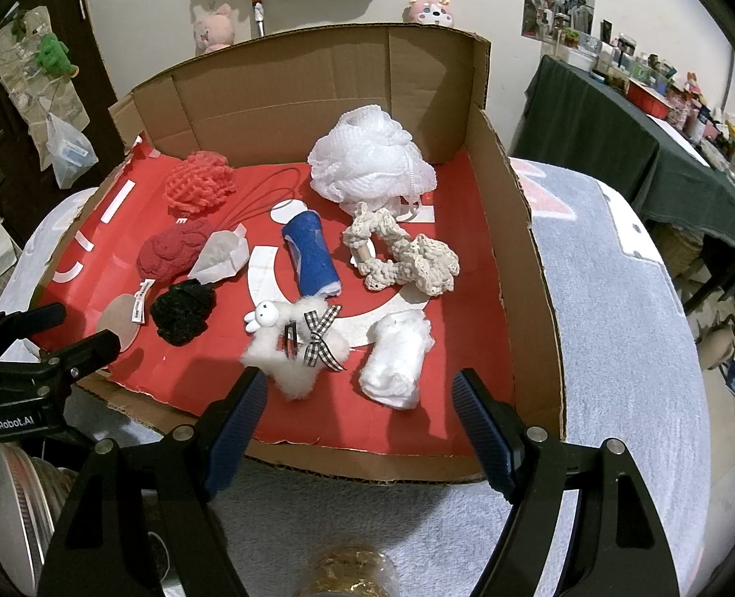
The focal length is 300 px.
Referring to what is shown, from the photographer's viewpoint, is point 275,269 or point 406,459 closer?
point 406,459

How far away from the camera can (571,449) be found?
0.066 meters

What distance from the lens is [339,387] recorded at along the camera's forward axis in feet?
0.526

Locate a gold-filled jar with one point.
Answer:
(343, 582)

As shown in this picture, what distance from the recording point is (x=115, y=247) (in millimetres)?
211

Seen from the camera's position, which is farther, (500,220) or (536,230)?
(536,230)

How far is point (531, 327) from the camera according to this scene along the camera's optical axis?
0.114 meters

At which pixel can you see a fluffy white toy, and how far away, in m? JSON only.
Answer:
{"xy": [295, 346], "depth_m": 0.162}

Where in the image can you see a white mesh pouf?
(369, 161)

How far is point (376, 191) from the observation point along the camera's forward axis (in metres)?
0.196

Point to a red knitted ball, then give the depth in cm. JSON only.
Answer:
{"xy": [170, 250], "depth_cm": 18.7}

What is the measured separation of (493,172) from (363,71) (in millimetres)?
140

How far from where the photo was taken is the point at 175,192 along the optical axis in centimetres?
23.0

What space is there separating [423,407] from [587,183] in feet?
1.050

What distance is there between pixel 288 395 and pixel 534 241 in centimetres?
14.3

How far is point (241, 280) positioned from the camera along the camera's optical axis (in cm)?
20.2

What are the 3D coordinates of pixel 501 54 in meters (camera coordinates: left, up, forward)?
(-0.491, 0.867, 0.725)

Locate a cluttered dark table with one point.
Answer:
(627,129)

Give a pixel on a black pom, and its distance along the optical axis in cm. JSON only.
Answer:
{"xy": [185, 310], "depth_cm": 16.3}

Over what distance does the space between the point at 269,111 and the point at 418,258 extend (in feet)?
0.675

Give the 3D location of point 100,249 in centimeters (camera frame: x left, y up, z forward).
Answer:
(25.9, 4.7, 20.3)

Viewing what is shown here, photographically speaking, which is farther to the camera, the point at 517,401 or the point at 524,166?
the point at 524,166

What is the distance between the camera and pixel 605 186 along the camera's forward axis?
26.4 centimetres
